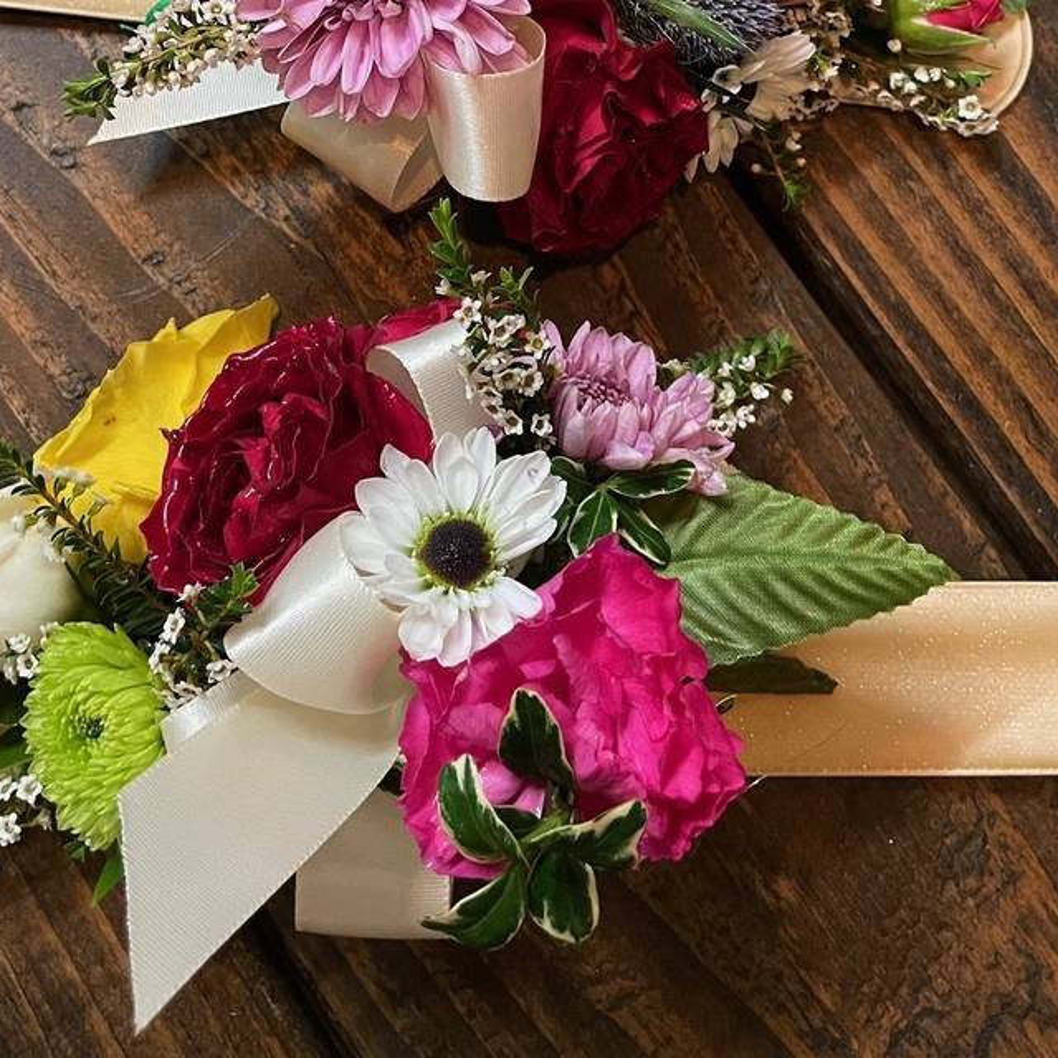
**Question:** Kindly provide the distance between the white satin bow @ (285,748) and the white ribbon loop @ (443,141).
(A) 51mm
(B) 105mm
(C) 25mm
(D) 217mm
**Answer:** (B)

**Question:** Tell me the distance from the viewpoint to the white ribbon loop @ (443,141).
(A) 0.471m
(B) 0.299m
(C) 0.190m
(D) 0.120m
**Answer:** (B)

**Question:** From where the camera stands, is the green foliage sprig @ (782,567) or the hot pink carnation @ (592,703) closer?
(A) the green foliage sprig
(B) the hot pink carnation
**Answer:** (B)

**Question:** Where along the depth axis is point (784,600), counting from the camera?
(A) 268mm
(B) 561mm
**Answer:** (A)

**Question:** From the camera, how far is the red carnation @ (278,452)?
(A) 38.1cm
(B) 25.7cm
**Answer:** (B)

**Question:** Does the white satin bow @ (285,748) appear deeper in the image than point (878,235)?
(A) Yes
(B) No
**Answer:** (B)

